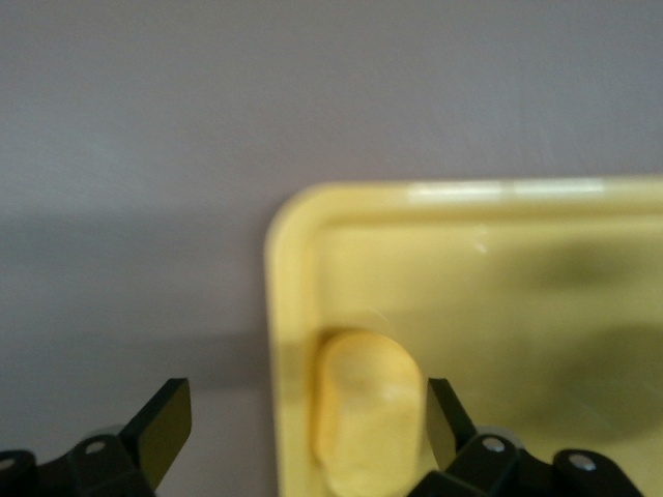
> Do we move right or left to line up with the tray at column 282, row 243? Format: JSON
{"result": "left"}
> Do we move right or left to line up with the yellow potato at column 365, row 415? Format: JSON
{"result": "right"}
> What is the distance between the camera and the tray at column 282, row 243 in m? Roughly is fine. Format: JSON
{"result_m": 0.22}
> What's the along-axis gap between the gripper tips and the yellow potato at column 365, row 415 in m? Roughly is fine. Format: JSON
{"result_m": 0.05}
